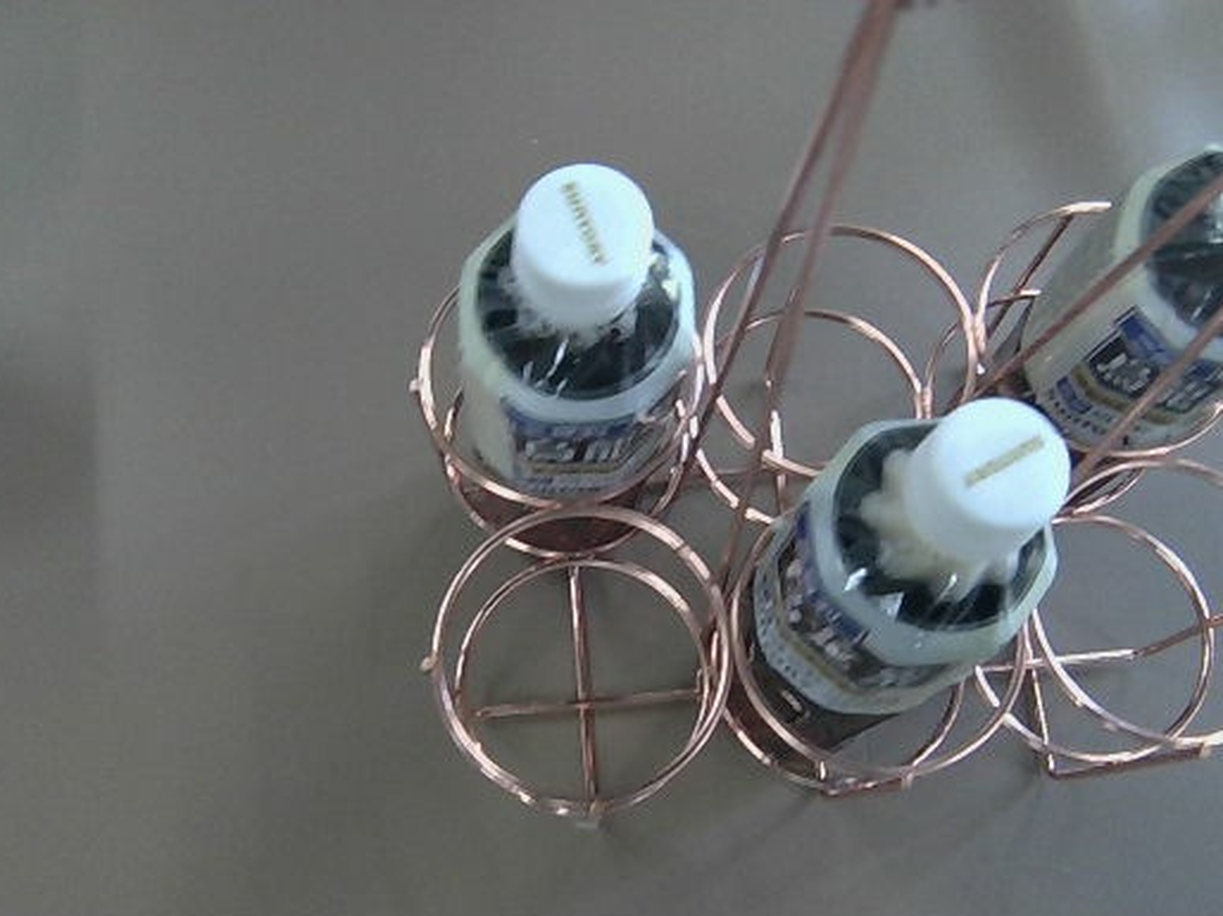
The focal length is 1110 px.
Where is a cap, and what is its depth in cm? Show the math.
Location: (584, 227)
Edges: (582, 165), (582, 327)
Size in the image = 327 − 165 = 162 px
True size ≈ 3.4 cm
Depth = focal length × true size / size in the image = 1110 × 3.4 / 162 = 23.3 cm
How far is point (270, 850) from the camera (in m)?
0.411
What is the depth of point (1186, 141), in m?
0.499
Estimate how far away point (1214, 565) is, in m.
0.449
